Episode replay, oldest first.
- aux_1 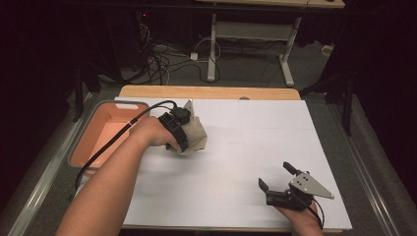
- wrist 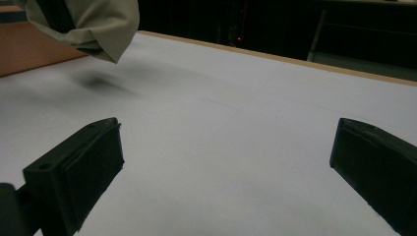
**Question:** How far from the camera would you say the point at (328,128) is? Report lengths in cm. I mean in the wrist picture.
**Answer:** 23.4

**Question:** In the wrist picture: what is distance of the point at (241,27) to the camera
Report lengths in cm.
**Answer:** 174.3

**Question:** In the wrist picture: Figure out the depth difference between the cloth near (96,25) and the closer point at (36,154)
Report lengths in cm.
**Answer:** 6.0

